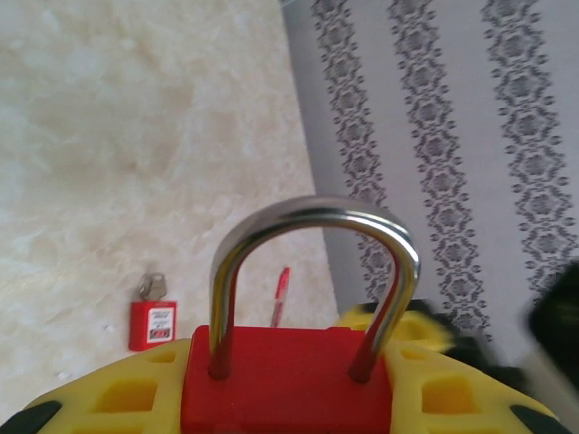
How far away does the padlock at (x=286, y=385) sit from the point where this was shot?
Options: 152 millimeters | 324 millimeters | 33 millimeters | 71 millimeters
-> 71 millimeters
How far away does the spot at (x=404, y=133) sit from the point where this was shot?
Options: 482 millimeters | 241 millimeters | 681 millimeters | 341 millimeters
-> 681 millimeters
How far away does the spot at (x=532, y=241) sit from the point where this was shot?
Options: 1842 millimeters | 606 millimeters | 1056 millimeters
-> 606 millimeters
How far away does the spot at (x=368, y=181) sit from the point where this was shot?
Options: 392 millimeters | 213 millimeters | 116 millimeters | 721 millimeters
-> 721 millimeters
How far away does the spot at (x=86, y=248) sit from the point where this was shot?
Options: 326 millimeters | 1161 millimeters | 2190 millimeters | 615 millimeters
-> 326 millimeters
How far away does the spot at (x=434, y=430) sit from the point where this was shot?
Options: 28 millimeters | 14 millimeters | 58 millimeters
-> 58 millimeters
